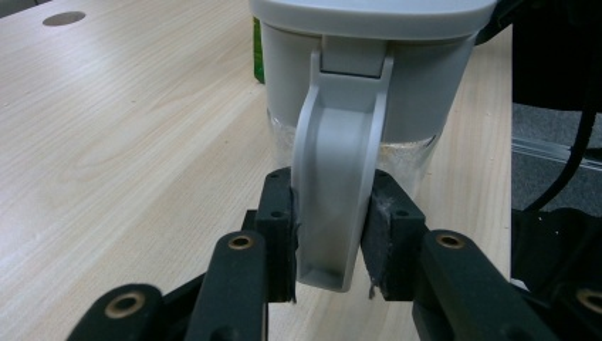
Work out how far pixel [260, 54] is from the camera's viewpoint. Roughly 25.1 cm.
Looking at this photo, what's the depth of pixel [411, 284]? Roughly 7.8 cm.
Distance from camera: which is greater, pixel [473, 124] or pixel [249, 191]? Pixel [473, 124].
